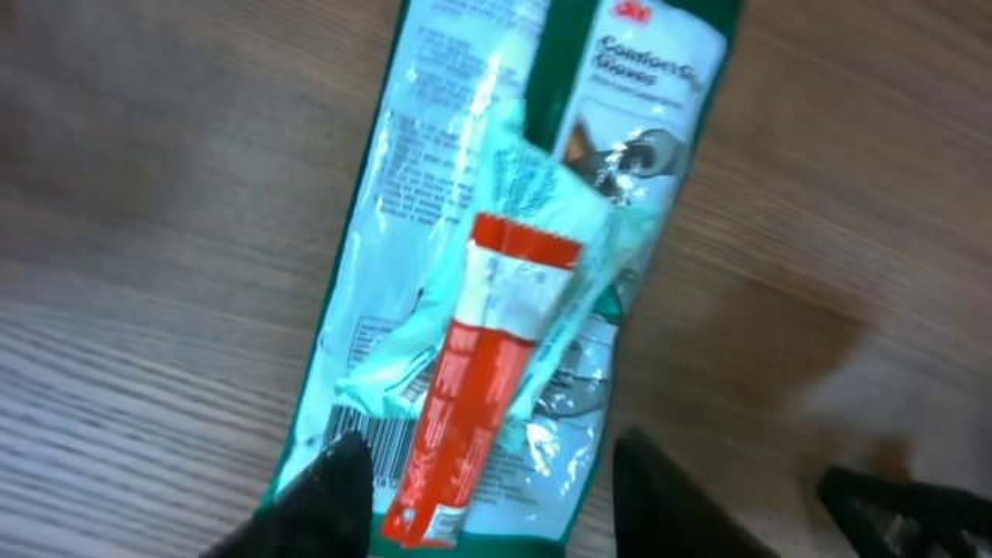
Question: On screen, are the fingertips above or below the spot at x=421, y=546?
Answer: Above.

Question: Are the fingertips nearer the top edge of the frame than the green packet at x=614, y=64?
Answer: No.

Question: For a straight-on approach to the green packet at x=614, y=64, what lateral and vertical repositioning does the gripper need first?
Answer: 1.8 in right and 2.4 in up.

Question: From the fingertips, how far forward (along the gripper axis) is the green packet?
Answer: Approx. 6.0 in.

